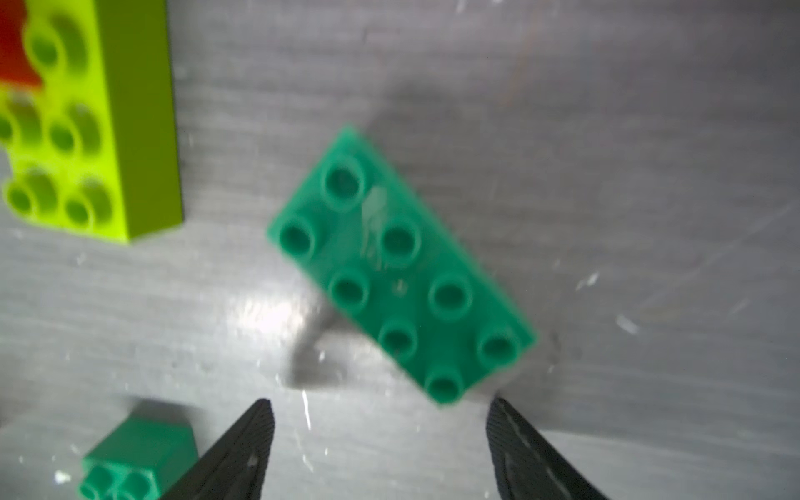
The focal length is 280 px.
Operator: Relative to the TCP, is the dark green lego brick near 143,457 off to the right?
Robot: No.
